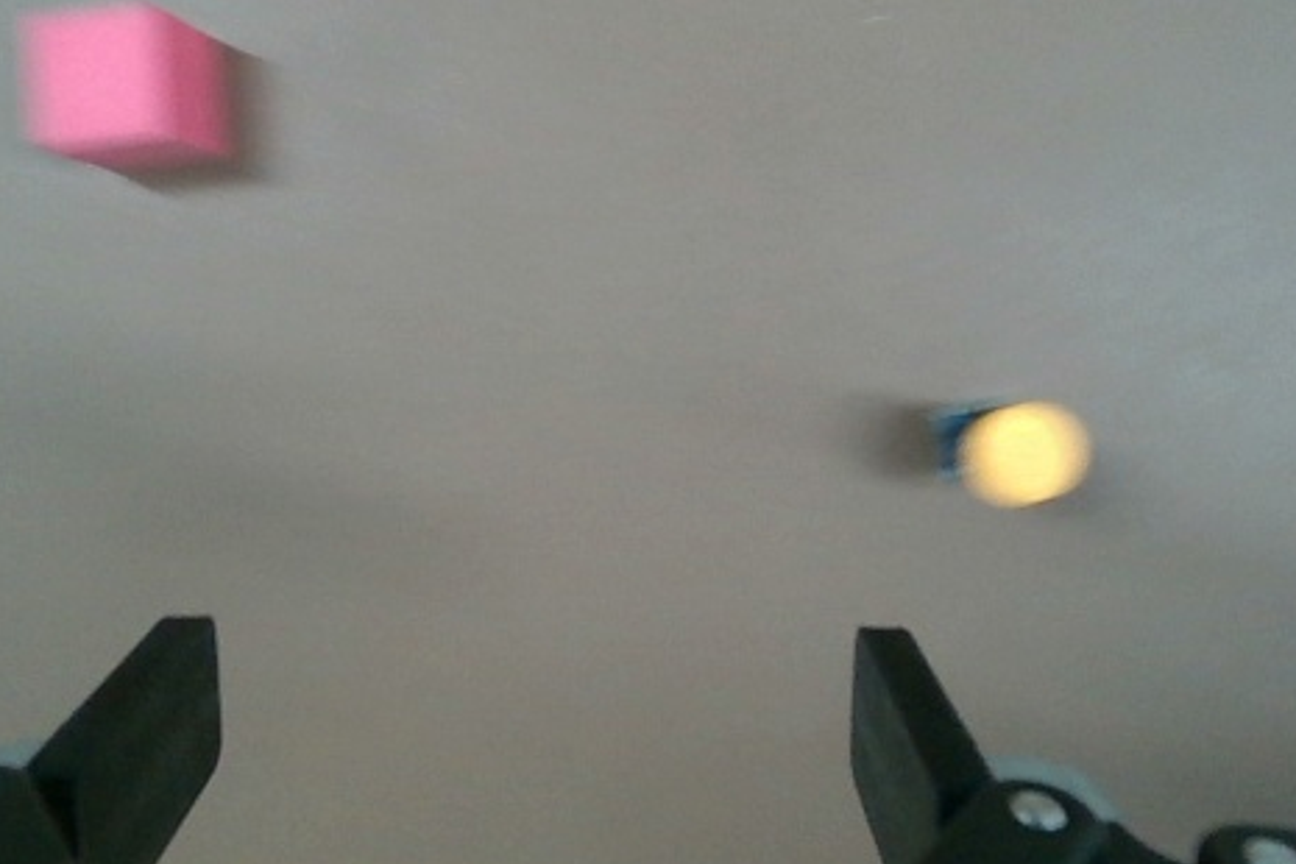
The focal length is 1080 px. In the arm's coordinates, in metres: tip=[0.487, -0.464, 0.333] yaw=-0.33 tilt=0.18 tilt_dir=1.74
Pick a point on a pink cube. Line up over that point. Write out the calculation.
Pink cube: at (124, 82)
Going straight down, the gripper lands at: (652, 463)
Gap right in the picture ≈ -0.222 m
Gap up in the picture ≈ 0.173 m
Picture right, in the arm's axes = (cos(yaw), sin(yaw)) = (cos(-0.33), sin(-0.33)) = (0.946, -0.324)
Picture up, in the arm's axes = (-sin(yaw), cos(yaw)) = (0.324, 0.946)
Move = gap right × picture right + gap up × picture up = -0.222 × (0.946, -0.324) + 0.173 × (0.324, 0.946) = (-0.154, 0.236) m
Target = tip + move = (0.487, -0.464) + (-0.154, 0.236) = (0.333, -0.228) m
Length of the move = √((-0.154)² + 0.236²) = 0.282 m
Lined up before the move (within 0.02 m)? 0.282 ≥ 0.02, so no
